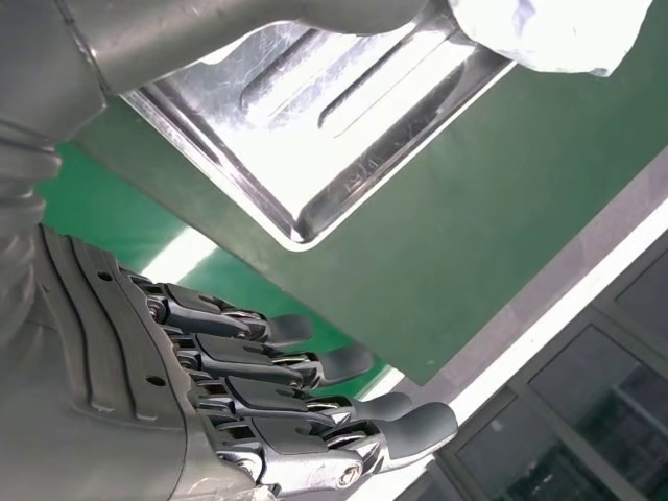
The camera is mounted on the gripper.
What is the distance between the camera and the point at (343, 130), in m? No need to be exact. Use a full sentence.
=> From the lens, the point at (343, 130) is about 0.30 m away.
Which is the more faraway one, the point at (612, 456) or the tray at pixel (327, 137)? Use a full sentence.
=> Comparing the tray at pixel (327, 137) and the point at (612, 456), the more distant object is the point at (612, 456).
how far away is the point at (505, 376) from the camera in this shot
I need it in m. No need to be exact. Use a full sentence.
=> Looking through the camera, the point at (505, 376) is about 2.63 m away.
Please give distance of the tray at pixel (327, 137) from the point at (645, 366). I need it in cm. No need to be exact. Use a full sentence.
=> The point at (645, 366) lies at a distance from the tray at pixel (327, 137) of about 280 cm.
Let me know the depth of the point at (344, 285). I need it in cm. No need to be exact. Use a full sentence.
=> The estimated depth of the point at (344, 285) from the camera is 50 cm.
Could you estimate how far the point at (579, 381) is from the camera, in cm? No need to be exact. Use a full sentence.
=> The range from the camera to the point at (579, 381) is 249 cm.
